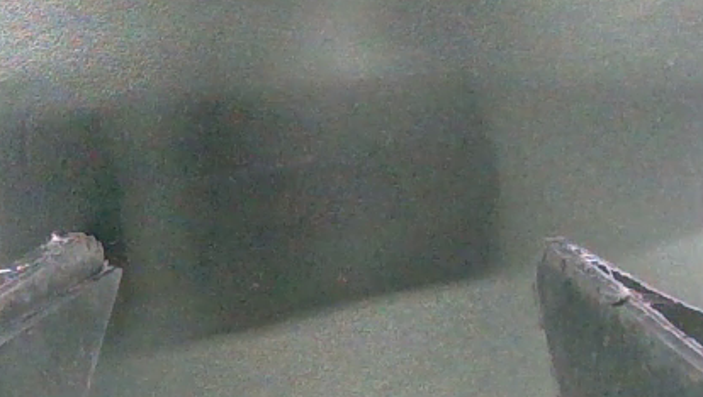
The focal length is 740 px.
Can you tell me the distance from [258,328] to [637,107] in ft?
0.333

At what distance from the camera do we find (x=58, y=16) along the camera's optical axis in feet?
0.433

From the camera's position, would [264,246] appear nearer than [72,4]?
No

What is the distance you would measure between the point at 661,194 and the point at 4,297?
0.149 m

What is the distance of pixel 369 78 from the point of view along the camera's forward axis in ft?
0.498

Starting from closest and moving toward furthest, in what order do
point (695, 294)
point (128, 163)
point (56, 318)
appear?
1. point (56, 318)
2. point (128, 163)
3. point (695, 294)

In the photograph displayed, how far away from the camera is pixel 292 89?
0.149 m

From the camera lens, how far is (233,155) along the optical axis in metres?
0.151

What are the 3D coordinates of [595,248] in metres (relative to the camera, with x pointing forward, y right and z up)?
(0.184, 0.061, -0.012)

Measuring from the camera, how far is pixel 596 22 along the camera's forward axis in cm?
16.0

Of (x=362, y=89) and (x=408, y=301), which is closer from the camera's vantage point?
(x=362, y=89)

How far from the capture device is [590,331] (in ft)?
0.387

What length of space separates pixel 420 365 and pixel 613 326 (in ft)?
0.273

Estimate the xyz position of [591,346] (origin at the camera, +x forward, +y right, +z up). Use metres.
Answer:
(0.117, 0.038, -0.023)

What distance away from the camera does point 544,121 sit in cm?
16.6

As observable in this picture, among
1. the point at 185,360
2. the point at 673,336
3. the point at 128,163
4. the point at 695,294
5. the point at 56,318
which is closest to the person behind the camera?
the point at 673,336

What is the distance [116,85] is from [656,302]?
102 millimetres

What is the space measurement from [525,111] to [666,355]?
8.4cm

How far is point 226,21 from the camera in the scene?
14.0 cm

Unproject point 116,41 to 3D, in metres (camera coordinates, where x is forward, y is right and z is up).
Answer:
(0.136, -0.044, 0.030)

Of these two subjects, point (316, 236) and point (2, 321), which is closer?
point (2, 321)

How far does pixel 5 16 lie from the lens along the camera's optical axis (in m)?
0.130

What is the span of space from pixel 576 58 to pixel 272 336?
9.3 cm
